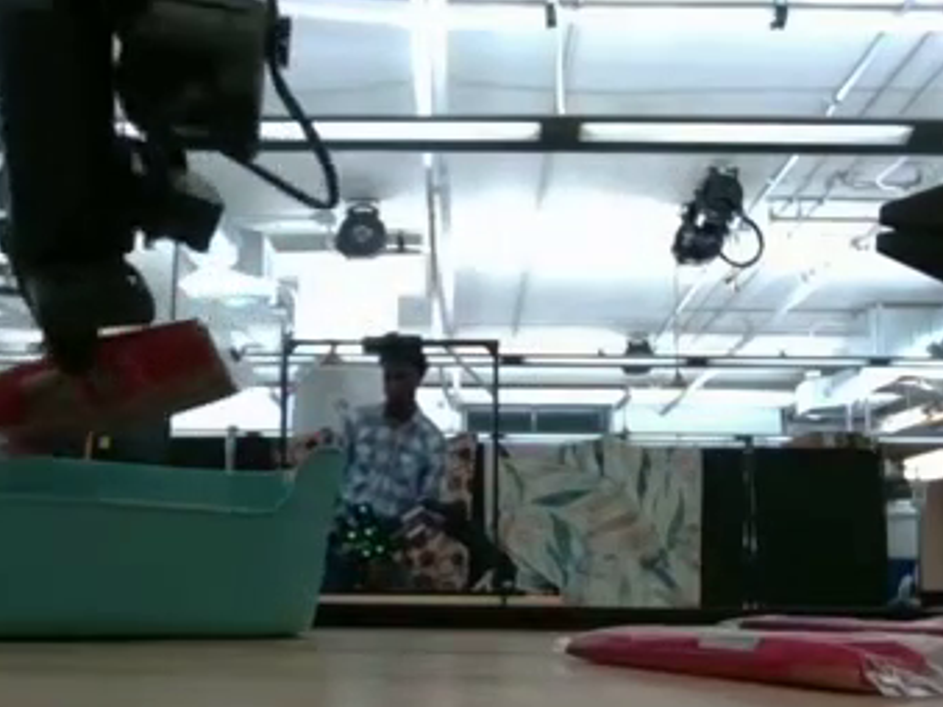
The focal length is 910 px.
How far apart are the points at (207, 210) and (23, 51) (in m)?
0.116
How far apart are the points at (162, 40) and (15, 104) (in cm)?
7.9
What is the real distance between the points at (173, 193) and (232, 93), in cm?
7.3
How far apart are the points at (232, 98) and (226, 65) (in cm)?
1.5
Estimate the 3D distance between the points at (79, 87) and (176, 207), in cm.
7.7
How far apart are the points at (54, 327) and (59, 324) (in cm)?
0.3
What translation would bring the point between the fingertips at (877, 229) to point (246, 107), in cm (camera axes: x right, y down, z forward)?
-32.1, -5.6, -1.6
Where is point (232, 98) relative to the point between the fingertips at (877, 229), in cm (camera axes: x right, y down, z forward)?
-32.7, -5.9, -2.0
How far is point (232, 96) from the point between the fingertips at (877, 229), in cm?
33.3
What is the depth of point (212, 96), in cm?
44.5
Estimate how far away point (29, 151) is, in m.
0.449
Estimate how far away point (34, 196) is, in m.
0.463
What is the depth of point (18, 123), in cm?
44.3
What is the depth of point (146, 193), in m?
0.487
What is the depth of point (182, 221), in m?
0.505
